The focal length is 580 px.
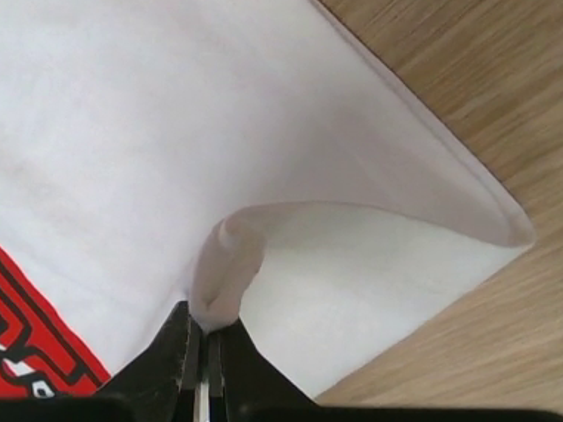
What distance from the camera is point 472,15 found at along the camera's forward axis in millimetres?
178

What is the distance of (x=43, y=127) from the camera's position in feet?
0.872

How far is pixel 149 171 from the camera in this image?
248 mm

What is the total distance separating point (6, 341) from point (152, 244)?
157mm

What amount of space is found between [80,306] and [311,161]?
0.534 feet

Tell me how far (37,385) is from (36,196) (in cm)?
13.9

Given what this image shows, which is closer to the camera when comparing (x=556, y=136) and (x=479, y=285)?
(x=556, y=136)

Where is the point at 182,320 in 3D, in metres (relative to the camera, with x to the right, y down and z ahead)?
(-0.022, 0.024, 0.124)

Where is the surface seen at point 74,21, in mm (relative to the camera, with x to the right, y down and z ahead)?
(-86, -79, 237)

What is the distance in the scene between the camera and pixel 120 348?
30.1 centimetres

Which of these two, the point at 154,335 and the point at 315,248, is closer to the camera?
the point at 315,248

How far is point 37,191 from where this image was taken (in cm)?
28.3

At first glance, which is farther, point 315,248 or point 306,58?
point 315,248

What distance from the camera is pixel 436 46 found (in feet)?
0.605

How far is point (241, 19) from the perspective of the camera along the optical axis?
20.7cm

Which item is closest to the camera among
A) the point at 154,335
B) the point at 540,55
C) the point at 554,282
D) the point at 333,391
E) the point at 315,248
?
the point at 540,55

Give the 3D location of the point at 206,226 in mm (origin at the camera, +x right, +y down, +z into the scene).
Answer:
(-33, 7, 246)

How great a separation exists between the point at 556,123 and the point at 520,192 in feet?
0.076

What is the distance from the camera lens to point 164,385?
0.283 feet

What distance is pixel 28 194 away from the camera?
0.287 meters

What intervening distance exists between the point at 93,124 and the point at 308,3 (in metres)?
0.111

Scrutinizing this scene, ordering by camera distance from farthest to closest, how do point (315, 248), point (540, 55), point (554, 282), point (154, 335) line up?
point (154, 335)
point (315, 248)
point (554, 282)
point (540, 55)

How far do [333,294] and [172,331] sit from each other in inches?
4.79
